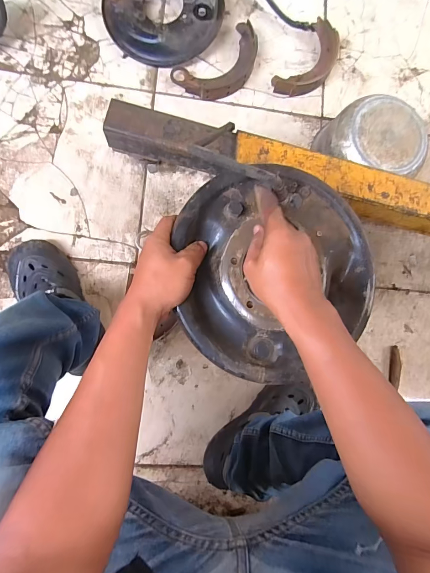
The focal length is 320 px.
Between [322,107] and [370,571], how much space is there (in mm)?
851

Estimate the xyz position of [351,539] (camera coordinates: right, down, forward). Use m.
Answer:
(0.135, 0.250, 0.318)

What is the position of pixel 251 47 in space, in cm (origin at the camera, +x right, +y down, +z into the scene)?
(8.4, -55.2, 74.3)

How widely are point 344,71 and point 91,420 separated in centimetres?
92.6

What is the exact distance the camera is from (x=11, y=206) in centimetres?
67.2

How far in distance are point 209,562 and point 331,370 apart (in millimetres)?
232

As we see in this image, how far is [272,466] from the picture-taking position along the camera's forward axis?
0.499 m

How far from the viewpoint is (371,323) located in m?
0.743

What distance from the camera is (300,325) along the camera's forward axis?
299mm

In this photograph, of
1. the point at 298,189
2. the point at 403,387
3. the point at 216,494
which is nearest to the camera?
the point at 298,189

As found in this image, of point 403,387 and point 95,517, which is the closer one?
point 95,517

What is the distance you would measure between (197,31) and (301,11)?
0.913 ft

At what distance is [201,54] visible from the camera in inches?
29.31

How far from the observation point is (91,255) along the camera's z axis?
679 mm

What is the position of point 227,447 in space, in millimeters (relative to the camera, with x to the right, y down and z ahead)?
(23, 296, 590)

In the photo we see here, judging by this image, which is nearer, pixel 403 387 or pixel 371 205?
pixel 371 205

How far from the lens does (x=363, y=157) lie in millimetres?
642

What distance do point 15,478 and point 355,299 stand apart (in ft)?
1.331

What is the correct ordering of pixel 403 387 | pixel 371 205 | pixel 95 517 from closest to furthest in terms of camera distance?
pixel 95 517, pixel 371 205, pixel 403 387

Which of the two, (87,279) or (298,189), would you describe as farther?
(87,279)

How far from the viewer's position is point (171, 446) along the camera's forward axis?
650 mm

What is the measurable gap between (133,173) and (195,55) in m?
0.313

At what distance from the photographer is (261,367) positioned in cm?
37.9
